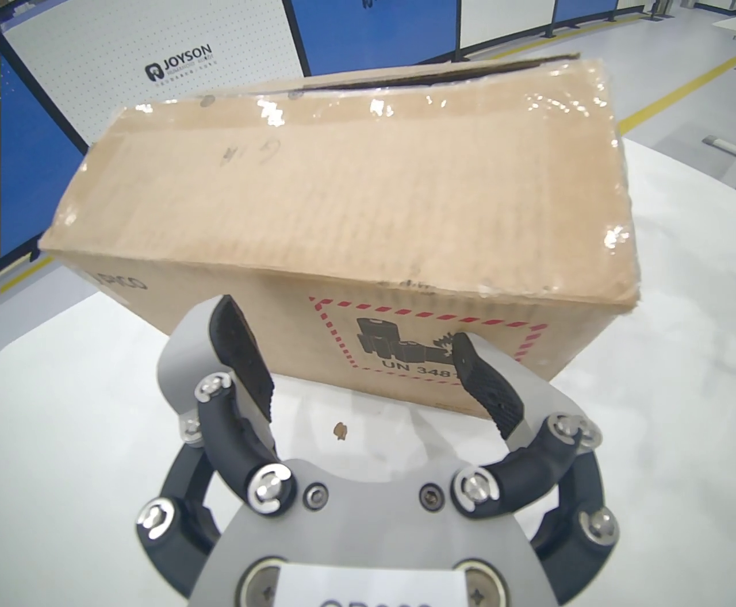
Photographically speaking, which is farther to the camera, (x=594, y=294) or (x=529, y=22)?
(x=529, y=22)

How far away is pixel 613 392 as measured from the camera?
0.209 m

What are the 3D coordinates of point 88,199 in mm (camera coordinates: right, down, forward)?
(-167, -60, 149)

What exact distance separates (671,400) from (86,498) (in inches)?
19.88

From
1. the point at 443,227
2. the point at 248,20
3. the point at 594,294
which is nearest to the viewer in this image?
the point at 594,294

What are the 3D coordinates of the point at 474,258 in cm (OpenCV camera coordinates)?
(3.4, -1.5, 9.5)

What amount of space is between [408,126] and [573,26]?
15.730ft

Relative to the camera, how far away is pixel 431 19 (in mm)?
2126

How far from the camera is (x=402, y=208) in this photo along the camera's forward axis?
109 mm

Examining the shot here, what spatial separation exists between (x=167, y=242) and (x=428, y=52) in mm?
3146

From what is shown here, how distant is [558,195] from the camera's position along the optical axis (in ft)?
0.322

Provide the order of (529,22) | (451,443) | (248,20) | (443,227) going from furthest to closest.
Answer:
(529,22) > (248,20) > (451,443) > (443,227)

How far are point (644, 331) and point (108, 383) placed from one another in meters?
0.545

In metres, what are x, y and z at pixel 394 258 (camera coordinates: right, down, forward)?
(0.008, -0.016, 0.102)

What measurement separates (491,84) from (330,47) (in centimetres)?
256.6

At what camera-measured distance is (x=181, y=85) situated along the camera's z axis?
63.40 inches

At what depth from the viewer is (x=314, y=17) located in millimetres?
1750

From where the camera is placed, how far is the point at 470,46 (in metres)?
2.460

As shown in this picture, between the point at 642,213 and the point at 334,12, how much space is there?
2.503 m

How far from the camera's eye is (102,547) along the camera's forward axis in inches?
7.73

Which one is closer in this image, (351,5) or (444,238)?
(444,238)

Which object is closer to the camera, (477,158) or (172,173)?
(477,158)

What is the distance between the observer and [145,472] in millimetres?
229
